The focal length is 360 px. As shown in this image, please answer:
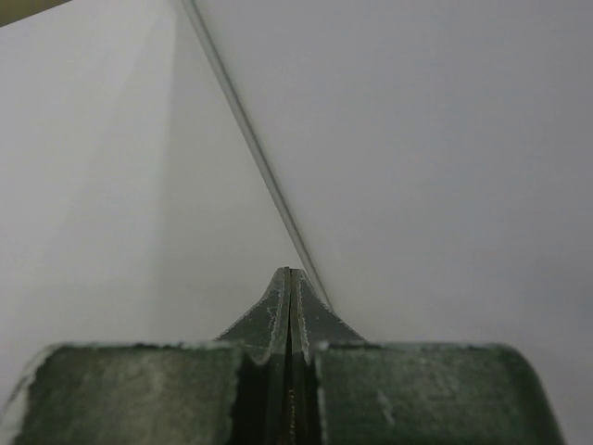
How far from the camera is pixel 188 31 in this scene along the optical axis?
2.321 ft

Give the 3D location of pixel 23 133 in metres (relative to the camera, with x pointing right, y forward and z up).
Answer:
(-0.502, 0.662, 0.167)

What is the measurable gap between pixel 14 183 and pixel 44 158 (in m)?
0.07

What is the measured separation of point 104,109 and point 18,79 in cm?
13.9

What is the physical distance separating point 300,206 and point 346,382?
0.78 m

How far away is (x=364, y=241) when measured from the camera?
2.071 feet

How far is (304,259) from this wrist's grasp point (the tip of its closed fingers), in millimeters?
811

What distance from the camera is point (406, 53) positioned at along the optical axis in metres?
0.37

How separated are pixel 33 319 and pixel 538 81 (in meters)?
0.95

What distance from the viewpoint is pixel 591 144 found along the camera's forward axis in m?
0.27

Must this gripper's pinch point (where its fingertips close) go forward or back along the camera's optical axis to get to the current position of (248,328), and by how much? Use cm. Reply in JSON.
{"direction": "back", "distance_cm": 6.5}

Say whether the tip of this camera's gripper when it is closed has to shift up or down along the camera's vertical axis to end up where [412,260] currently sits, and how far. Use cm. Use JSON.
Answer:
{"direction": "down", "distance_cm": 3.3}

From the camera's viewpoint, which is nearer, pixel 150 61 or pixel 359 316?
pixel 150 61

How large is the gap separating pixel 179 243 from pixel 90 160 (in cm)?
25.0

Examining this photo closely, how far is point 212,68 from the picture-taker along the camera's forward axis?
0.73 metres

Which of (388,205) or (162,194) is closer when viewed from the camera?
(388,205)

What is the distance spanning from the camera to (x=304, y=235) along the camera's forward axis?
89.6 cm

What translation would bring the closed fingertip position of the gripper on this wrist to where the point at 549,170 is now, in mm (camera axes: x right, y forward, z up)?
(216, 152, 65)

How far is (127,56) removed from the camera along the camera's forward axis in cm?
68.3

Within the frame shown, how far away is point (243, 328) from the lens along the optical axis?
8.4cm

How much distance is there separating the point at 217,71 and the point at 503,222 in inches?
23.94

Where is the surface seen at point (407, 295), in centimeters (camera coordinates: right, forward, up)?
(18.2, 58.5, -11.6)

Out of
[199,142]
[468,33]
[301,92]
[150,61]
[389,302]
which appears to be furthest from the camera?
[199,142]

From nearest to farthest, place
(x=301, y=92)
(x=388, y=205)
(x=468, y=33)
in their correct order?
(x=468, y=33) < (x=388, y=205) < (x=301, y=92)

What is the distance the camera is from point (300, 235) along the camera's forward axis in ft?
3.00

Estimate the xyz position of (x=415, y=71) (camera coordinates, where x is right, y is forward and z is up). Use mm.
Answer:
(126, 374, 157)

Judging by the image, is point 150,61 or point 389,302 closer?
point 389,302
